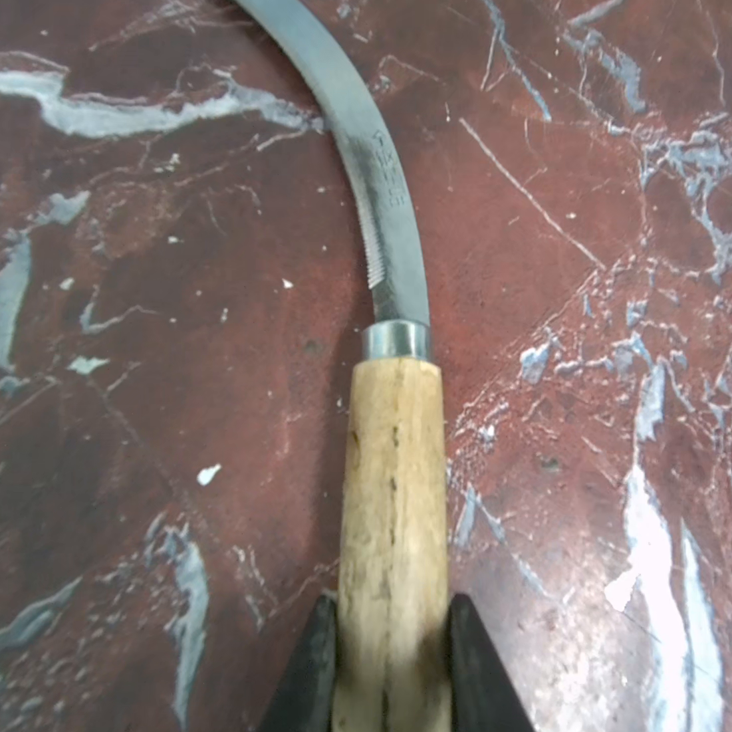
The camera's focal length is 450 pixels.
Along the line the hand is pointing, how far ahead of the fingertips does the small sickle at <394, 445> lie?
12 millimetres
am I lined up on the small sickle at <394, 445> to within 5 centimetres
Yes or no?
yes
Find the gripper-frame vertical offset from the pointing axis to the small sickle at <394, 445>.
32 millimetres up
